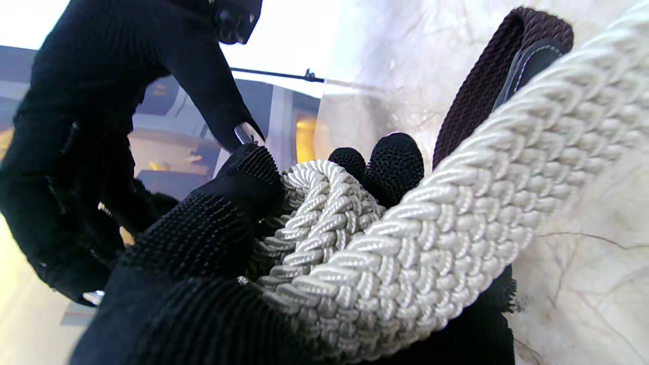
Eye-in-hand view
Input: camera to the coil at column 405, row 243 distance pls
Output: 6.9 centimeters.
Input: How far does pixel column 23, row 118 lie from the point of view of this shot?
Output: 11.7 centimeters.
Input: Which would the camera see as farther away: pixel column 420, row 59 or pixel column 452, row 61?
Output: Pixel column 420, row 59.
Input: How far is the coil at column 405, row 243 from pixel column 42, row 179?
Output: 15.0 centimeters.
